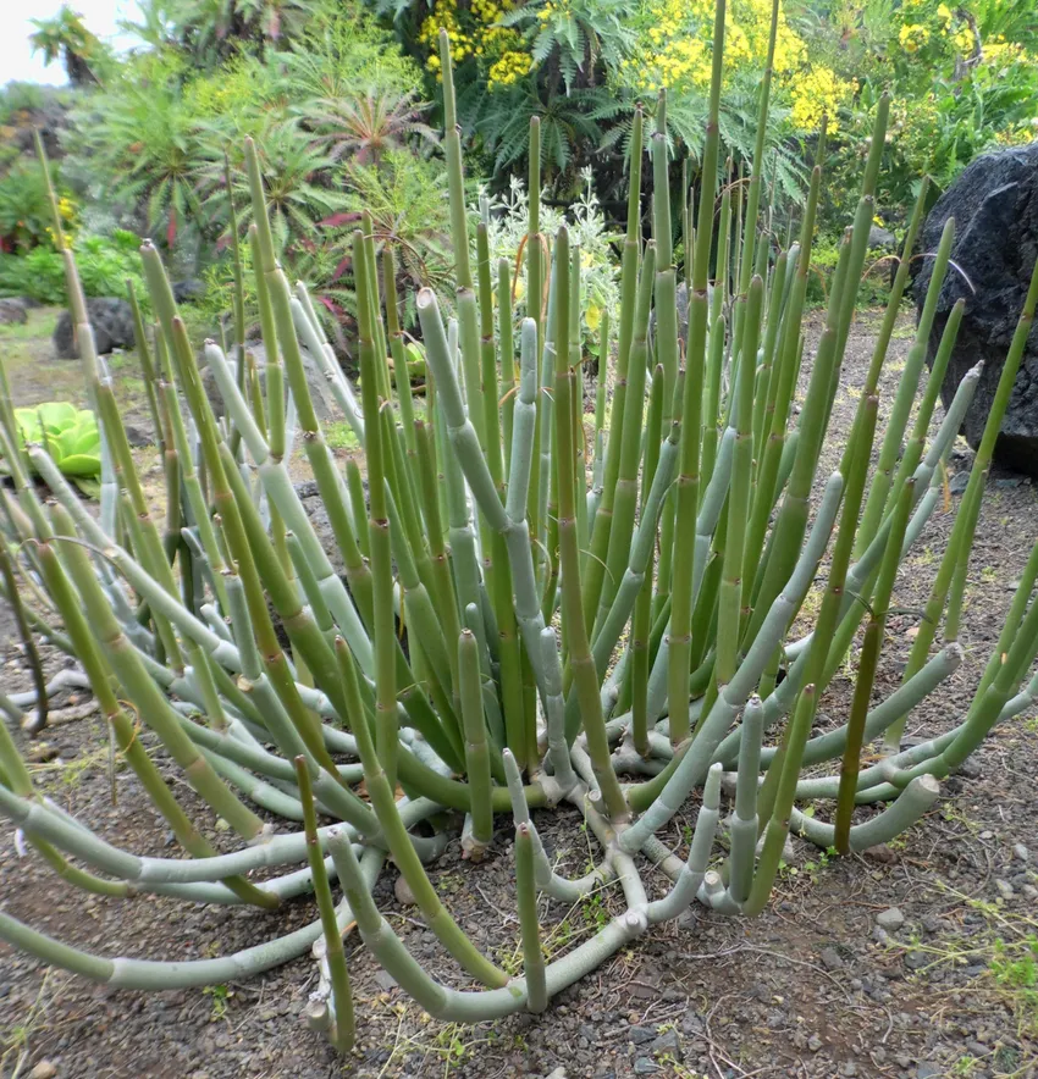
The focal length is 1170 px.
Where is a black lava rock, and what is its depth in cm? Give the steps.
Pixel: (103, 326)
Edge pixels: (54, 343), (132, 316)
Span in pixels = sqrt((132 - 54)^2 + (343 - 316)^2) = 83 px
Actual span ≈ 31.6 cm
Depth = focal length * actual span / span in pixels = 1170 * 31.6 / 83 = 445.4 cm
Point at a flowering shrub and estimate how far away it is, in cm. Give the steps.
Pixel: (580, 234)
Edge pixels: (507, 191), (617, 313)
Span in pixels = sqrt((617 - 507)^2 + (313 - 191)^2) = 164 px
Actual span ≈ 62.6 cm
Depth = focal length * actual span / span in pixels = 1170 * 62.6 / 164 = 446.6 cm
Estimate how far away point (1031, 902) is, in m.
2.13
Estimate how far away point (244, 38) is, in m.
5.16
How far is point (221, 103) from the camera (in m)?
4.65
